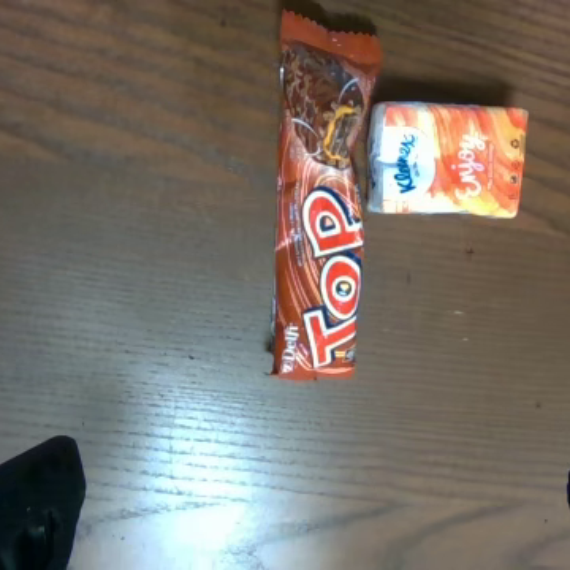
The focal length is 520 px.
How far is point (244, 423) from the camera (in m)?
0.29
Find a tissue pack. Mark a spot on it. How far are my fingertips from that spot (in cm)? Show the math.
Where the fingertips would meet: at (319, 468), depth ~ 9.5 cm
Tissue pack: at (447, 160), depth ~ 24.1 cm
Forward = object depth - fingertip depth = 24.1 - 9.5 = 14.6 cm
Right of the fingertips ~ 5.8 cm
Down from the fingertips ~ -9.3 cm
Straight-line distance = sqrt(forward**2 + right**2 + down**2) = sqrt(14.6**2 + 5.8**2 + (-9.3)**2) = 18.3 cm
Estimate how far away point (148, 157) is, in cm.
24.5
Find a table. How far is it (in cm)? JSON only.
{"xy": [3, 239], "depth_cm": 24.2}
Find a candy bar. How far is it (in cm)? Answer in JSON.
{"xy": [319, 239], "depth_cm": 24.9}
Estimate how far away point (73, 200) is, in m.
0.24
